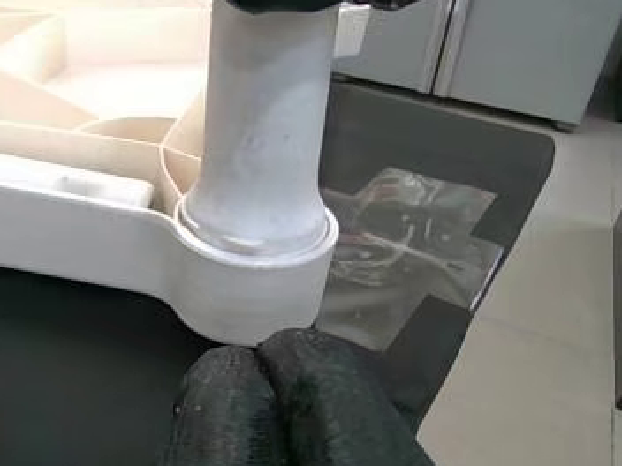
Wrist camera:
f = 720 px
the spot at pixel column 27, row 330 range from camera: 0.250 m
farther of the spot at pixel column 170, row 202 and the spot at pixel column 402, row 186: the spot at pixel column 402, row 186
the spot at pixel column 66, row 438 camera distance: 0.202 m
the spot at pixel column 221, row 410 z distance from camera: 0.073 m
